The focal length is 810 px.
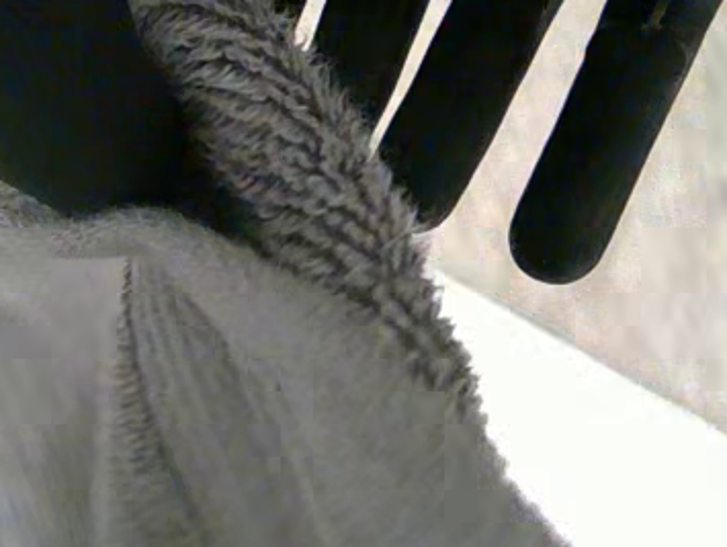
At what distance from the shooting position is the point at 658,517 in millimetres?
453

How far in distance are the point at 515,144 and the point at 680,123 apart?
0.116m

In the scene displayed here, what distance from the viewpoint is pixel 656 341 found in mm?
595

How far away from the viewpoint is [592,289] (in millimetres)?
610

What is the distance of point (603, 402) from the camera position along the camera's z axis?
55.4 cm

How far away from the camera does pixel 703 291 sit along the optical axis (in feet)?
1.894

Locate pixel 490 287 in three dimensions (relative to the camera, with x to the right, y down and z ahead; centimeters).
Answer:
(9.9, 1.1, 64.3)

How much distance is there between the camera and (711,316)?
578 mm

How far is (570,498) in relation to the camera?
1.429 ft

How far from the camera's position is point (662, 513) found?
18.04 inches

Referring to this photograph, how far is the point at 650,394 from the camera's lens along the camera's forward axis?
1.959 feet

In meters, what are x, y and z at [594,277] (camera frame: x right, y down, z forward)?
(0.170, 0.003, 0.608)

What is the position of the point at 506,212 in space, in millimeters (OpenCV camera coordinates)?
(109, -48, 630)

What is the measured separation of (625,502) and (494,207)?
0.257m
